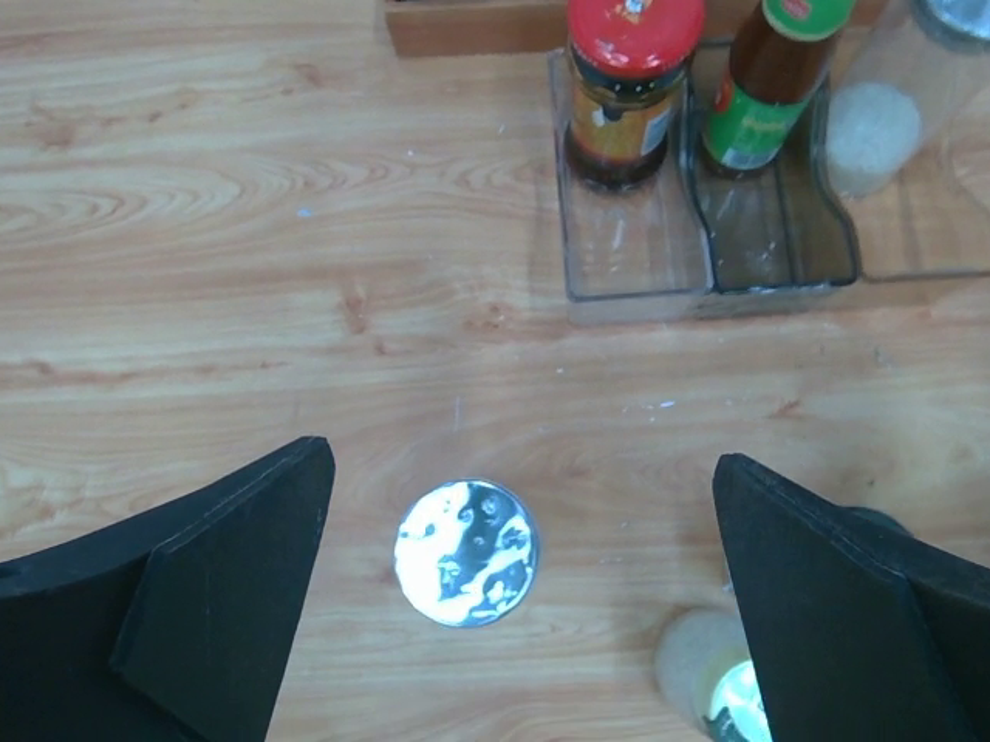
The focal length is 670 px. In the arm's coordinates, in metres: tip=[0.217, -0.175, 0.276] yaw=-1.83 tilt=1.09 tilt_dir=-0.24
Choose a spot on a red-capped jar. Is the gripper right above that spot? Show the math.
Red-capped jar: at (633, 34)
Going straight down, the gripper lands at: (536, 503)
Error right in the picture ≈ 0.044 m
Error up in the picture ≈ 0.213 m
Picture right, in the arm's axes = (cos(yaw), sin(yaw)) = (cos(-1.83), sin(-1.83)) = (-0.256, -0.967)
Picture up, in the arm's axes = (-sin(yaw), cos(yaw)) = (0.967, -0.256)
Move = error right × picture right + error up × picture up = 0.044 × (-0.256, -0.967) + 0.213 × (0.967, -0.256) = (0.195, -0.097) m
New position = tip + move = (0.217, -0.175) + (0.195, -0.097) = (0.412, -0.272) m
Distance to move = √(0.195² + (-0.097)²) = 0.218 m
Lined up (within 0.02 m)? 0.218 ≥ 0.02, so no
